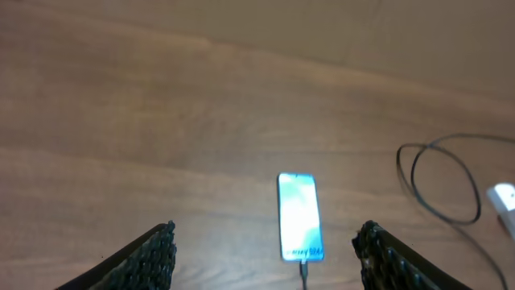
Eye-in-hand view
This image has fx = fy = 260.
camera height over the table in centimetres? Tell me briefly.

The camera is at 46.3 centimeters.

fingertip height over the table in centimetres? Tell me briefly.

I'd estimate 36.6 centimeters.

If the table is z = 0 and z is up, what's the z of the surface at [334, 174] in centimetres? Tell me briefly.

Its height is 0.0 centimeters.

